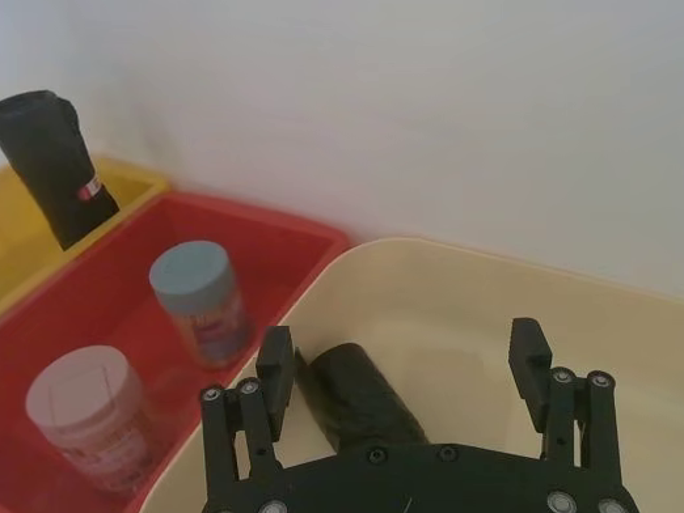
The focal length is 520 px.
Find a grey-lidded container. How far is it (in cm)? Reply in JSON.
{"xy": [190, 278], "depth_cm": 31.7}
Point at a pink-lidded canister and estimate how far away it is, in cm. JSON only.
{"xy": [85, 406], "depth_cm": 25.0}
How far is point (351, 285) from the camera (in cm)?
34.5
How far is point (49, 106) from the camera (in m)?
0.345
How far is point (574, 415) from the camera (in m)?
0.144
